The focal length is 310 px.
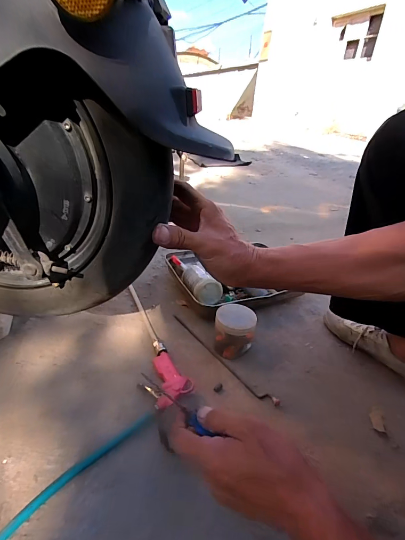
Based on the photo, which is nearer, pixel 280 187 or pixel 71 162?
pixel 71 162

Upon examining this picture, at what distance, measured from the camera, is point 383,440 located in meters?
0.493

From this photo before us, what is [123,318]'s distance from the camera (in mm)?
707

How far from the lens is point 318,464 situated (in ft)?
1.502

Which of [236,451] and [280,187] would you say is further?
[280,187]

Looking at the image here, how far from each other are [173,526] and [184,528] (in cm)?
1.3

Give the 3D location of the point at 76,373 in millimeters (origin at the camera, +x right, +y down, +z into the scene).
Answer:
(-228, 187, 554)

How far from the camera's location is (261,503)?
25.7 centimetres

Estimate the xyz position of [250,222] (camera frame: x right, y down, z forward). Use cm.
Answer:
(20.7, -20.2, 131.0)

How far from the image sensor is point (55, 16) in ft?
0.675

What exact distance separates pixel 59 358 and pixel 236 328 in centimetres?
34.1

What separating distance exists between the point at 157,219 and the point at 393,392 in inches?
22.12

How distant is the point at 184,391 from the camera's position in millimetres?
520

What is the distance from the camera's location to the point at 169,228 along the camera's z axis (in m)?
0.310

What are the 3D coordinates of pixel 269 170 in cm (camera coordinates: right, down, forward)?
(52.8, -78.5, 241.3)

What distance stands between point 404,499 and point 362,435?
3.62 inches

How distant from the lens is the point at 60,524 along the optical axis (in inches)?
13.87

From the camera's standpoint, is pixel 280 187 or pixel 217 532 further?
pixel 280 187

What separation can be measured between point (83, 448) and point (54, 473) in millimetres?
44

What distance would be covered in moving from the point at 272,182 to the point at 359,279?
1.857 meters

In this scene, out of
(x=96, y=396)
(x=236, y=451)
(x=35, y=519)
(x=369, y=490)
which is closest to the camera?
(x=236, y=451)

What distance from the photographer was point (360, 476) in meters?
0.446

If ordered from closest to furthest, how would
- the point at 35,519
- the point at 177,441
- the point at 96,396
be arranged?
the point at 177,441 → the point at 35,519 → the point at 96,396
